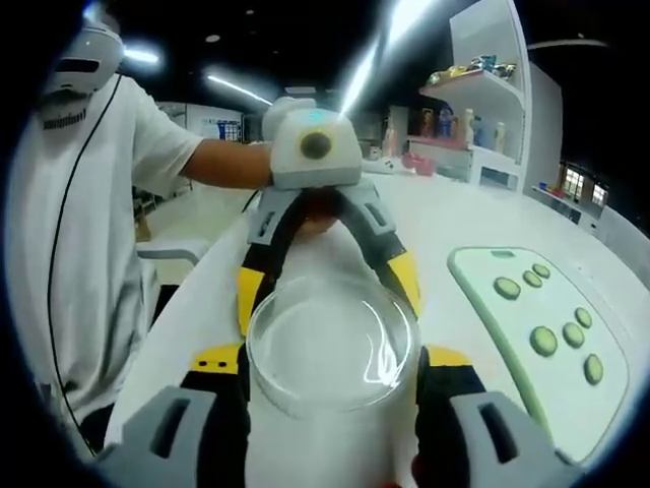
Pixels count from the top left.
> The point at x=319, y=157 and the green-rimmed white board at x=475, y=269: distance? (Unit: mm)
193 mm
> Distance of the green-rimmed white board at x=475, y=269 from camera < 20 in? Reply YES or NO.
YES
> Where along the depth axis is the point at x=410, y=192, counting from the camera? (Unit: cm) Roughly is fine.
48 cm
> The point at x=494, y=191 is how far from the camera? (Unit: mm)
659 mm
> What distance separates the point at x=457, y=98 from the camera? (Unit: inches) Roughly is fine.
36 in
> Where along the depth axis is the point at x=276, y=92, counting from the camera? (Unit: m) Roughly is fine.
4.91 m
